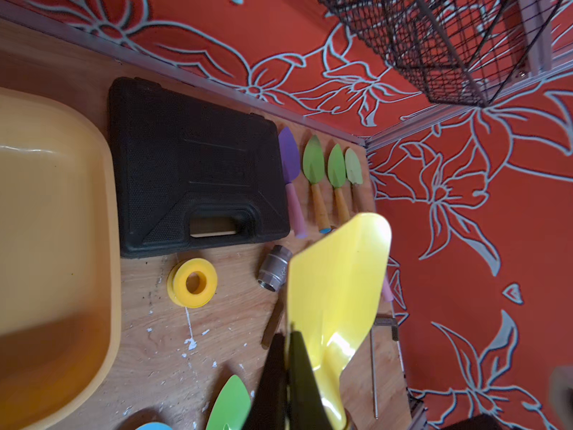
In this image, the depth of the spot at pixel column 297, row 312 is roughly 10.0 centimeters.
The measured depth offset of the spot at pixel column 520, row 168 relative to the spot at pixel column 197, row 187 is 24.9 centimeters.
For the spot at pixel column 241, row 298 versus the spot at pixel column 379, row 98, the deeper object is the spot at pixel column 379, row 98.
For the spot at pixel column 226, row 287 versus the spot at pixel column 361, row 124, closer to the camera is the spot at pixel column 226, row 287.
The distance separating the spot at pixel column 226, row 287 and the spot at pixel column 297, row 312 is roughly 28.9 centimeters.
